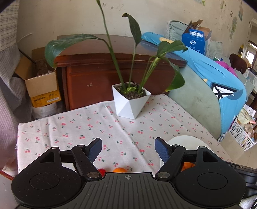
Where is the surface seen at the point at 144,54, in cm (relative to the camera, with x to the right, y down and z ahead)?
(4.5, -16.6, 32.2)

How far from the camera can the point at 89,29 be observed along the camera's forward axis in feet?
1.71

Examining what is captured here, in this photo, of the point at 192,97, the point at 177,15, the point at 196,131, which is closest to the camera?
the point at 196,131

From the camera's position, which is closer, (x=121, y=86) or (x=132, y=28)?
(x=132, y=28)

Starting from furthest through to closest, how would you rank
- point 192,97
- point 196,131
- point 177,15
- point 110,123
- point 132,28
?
1. point 177,15
2. point 192,97
3. point 196,131
4. point 110,123
5. point 132,28

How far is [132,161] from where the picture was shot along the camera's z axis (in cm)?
25.9

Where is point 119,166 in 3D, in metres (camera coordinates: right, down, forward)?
(-0.021, 0.121, 0.245)

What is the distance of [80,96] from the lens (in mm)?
327

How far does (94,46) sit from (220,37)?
1.66 m

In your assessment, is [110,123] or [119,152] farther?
[110,123]

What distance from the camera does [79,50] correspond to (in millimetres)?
249

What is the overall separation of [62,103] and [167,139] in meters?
0.45

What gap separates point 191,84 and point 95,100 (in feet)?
1.28

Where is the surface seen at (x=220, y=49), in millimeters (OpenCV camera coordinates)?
(993, -675, 882)

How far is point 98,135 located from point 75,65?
183 mm

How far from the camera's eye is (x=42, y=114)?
401 millimetres

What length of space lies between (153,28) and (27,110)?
87.3 centimetres

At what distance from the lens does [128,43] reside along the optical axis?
41.1 centimetres

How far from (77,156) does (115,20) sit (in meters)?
0.73

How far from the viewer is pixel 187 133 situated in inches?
14.20

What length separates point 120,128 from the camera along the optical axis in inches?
12.89

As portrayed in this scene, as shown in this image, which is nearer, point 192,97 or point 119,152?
point 119,152
